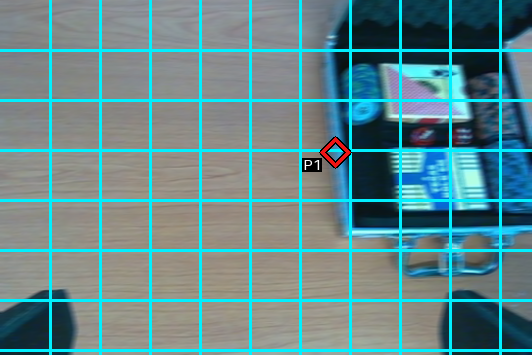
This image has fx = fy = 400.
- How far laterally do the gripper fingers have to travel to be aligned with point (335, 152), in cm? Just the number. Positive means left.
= -7.8
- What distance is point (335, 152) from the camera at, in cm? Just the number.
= 40.3
